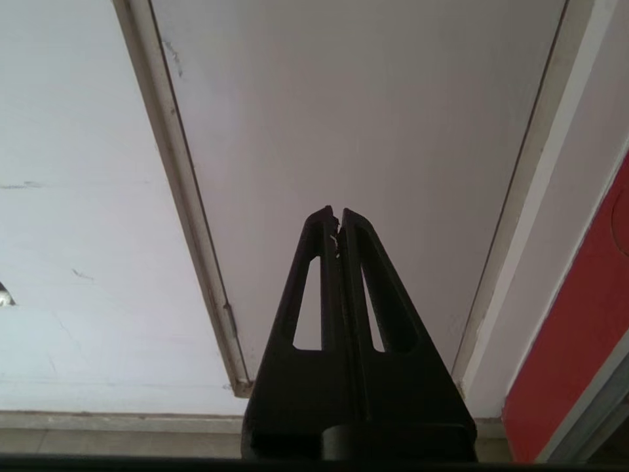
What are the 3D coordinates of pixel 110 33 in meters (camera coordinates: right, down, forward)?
(-0.252, -0.250, 0.512)

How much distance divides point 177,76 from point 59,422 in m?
1.061

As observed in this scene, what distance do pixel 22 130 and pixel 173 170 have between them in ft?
0.707

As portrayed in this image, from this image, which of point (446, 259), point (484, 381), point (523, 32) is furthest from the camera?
point (484, 381)

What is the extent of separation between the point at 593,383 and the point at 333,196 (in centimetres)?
49.7

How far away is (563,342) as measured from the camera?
0.756 metres

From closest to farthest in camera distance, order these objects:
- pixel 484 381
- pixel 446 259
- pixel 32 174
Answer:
pixel 32 174 → pixel 446 259 → pixel 484 381

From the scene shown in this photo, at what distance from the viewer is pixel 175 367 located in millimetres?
967

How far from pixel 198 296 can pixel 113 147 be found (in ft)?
1.065

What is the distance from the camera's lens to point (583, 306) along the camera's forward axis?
695 mm

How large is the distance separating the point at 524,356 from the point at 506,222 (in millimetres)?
346

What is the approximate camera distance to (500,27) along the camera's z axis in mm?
535

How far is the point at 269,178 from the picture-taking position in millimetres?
678

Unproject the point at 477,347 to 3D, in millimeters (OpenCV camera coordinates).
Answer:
(350, 242, 930)

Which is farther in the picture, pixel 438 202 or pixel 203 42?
pixel 438 202

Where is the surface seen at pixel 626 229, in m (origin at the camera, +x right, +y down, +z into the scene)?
(0.428, -0.009, 0.597)

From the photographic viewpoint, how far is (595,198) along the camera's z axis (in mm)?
647

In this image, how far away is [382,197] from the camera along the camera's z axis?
69.8 cm

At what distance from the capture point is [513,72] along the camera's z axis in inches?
22.42

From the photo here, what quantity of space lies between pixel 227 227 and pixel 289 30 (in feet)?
1.120

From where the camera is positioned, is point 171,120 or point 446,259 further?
point 446,259

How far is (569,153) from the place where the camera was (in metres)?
0.604

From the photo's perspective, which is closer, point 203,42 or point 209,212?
point 203,42
